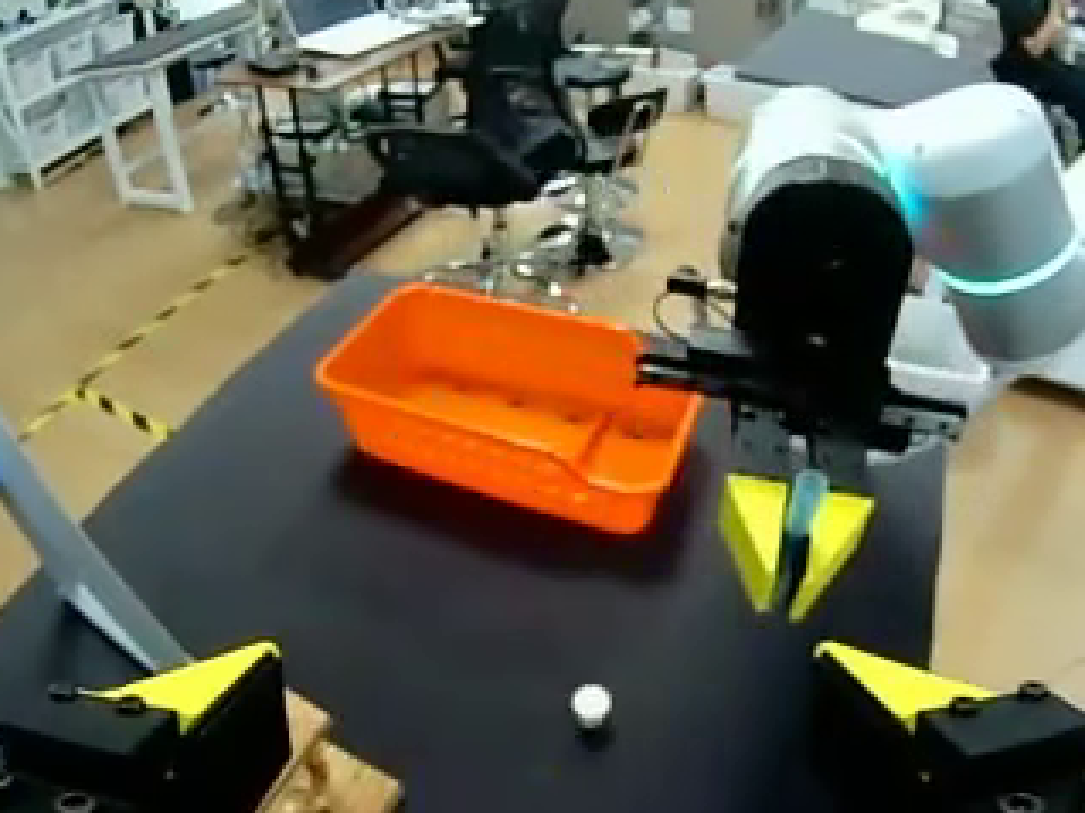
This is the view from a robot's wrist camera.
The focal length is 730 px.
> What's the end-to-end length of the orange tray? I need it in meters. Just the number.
0.312
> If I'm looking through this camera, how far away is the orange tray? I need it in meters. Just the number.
0.667
